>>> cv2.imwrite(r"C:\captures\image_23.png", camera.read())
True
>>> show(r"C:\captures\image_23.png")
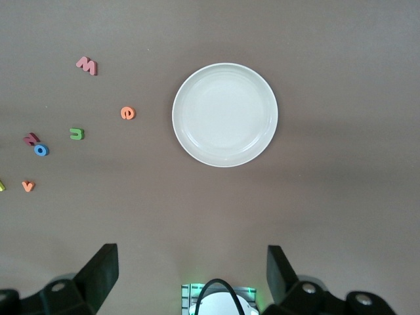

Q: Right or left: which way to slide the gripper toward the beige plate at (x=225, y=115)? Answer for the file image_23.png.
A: That's right.
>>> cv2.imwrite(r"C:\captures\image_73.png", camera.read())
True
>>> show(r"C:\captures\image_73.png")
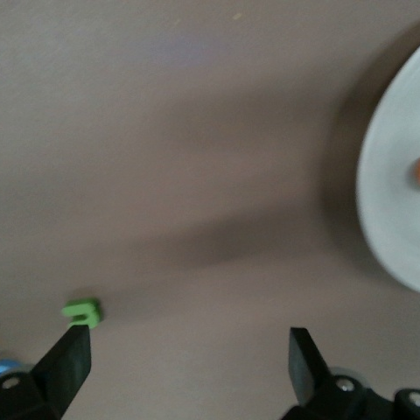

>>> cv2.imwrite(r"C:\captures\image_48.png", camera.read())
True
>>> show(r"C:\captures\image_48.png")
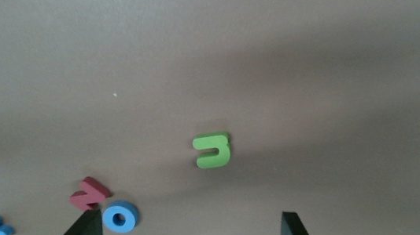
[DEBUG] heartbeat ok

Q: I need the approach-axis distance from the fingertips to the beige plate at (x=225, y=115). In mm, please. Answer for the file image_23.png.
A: Roughly 347 millimeters.
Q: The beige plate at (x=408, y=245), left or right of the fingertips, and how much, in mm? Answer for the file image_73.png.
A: Looks like 147 millimeters to the right.
